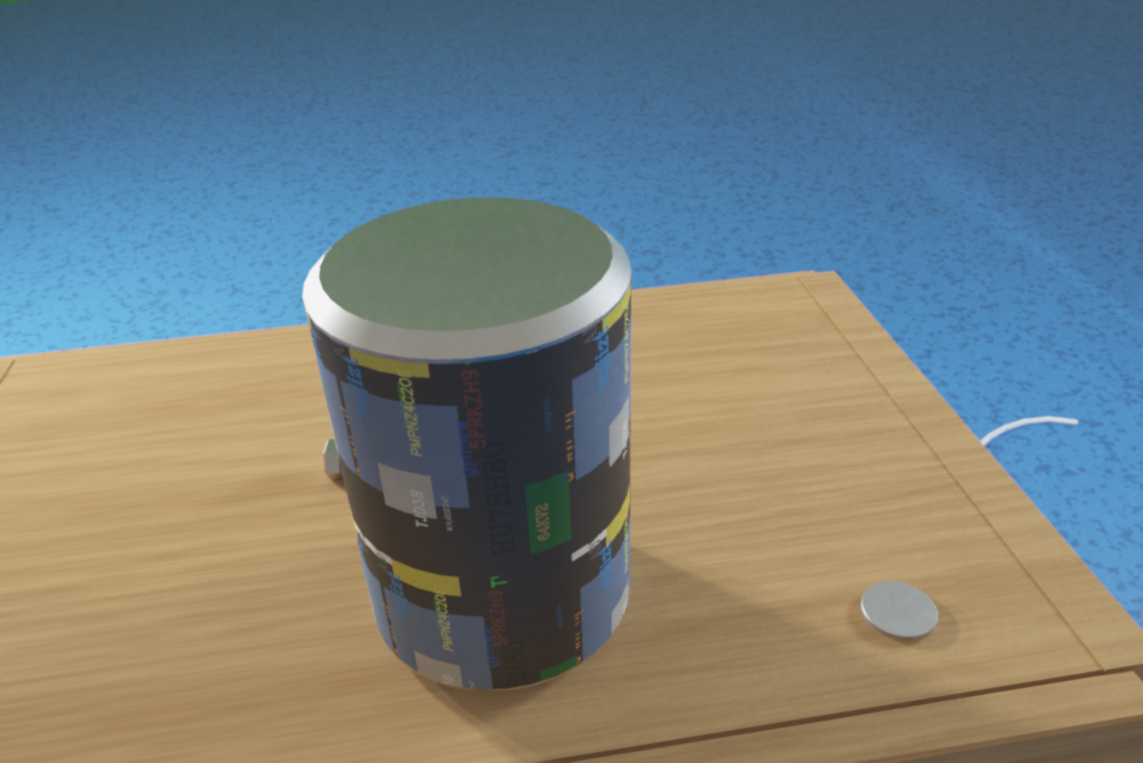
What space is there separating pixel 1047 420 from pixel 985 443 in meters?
0.068

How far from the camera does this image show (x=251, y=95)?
159.4 centimetres

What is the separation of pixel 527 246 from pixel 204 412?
196mm

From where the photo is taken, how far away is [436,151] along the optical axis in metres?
1.337

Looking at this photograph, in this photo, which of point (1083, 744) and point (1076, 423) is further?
point (1076, 423)

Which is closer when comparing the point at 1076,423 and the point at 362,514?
the point at 362,514

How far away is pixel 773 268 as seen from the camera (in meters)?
1.006

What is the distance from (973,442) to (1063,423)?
515 millimetres

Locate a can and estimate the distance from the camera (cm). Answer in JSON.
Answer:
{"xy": [483, 431], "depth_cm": 19.1}

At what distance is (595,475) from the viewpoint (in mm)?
213

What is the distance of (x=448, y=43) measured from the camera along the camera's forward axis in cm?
183.8

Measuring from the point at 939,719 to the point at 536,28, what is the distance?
6.166ft

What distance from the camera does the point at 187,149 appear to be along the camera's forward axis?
4.521 ft

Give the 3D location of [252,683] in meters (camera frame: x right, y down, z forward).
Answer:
(-0.086, 0.081, 0.248)

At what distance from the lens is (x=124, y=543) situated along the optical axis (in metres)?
0.294

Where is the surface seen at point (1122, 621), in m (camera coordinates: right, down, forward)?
(0.152, 0.066, 0.254)

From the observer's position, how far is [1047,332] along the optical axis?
2.887ft

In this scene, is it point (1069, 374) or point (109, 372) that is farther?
point (1069, 374)
